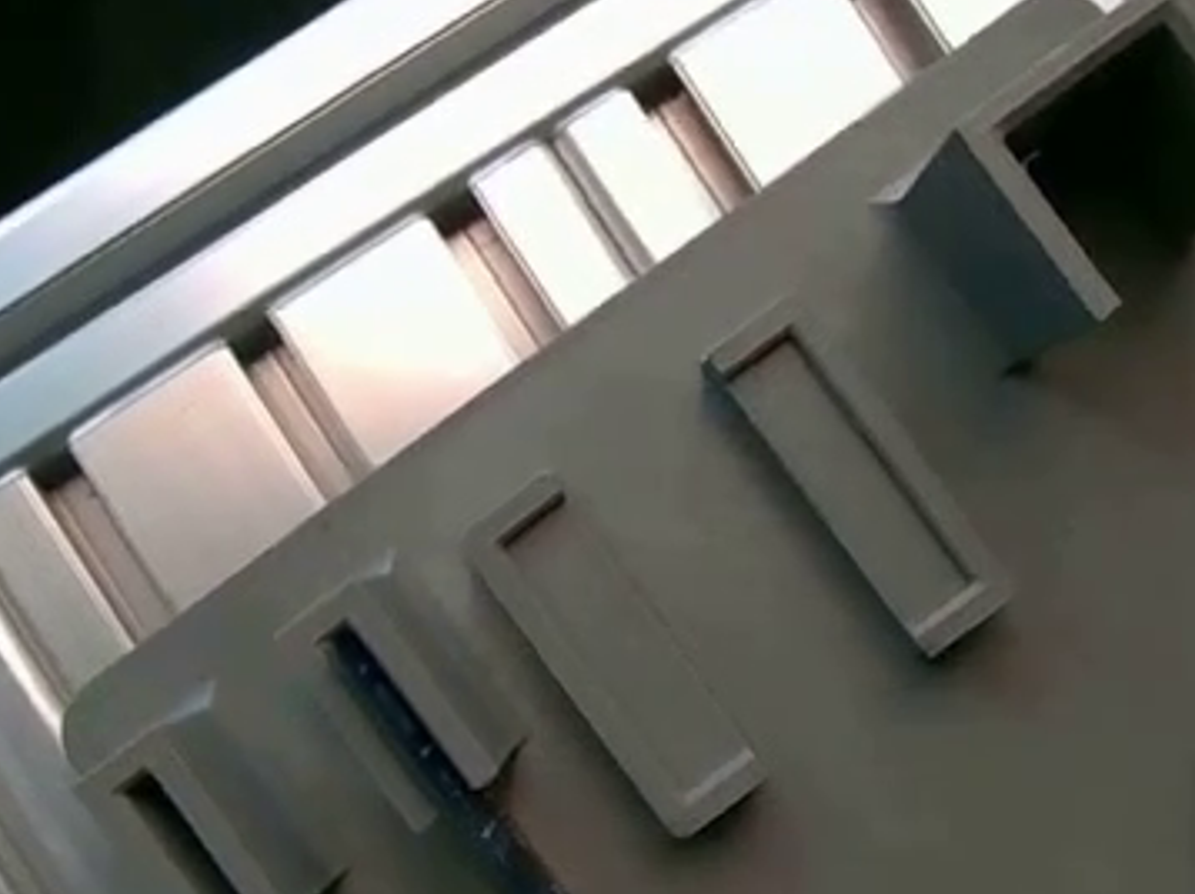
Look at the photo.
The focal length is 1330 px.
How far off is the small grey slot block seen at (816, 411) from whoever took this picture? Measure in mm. 203
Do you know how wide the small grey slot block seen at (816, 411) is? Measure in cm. 1.8
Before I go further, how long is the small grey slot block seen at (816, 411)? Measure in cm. 5.7
